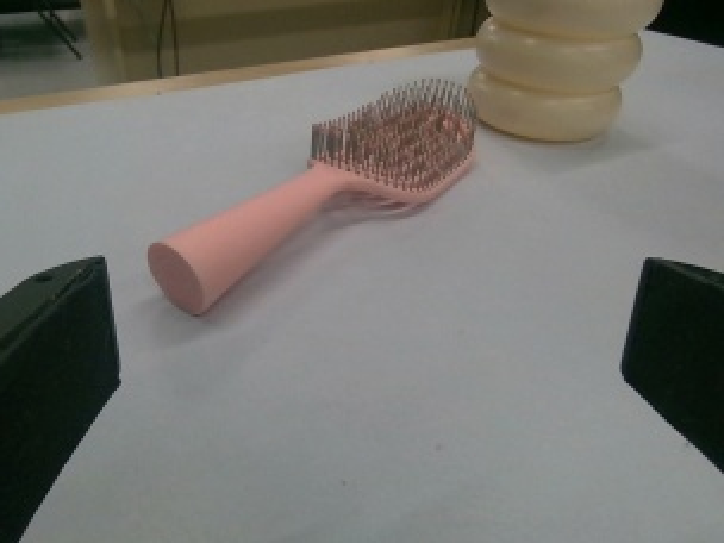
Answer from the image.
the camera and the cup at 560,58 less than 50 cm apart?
Yes.

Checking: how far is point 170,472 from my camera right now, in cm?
14.3 cm.

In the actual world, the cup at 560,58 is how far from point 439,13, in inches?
63.9 in.

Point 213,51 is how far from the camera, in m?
1.474 m.

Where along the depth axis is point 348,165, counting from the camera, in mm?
262 mm.

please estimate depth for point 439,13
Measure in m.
1.760 m.

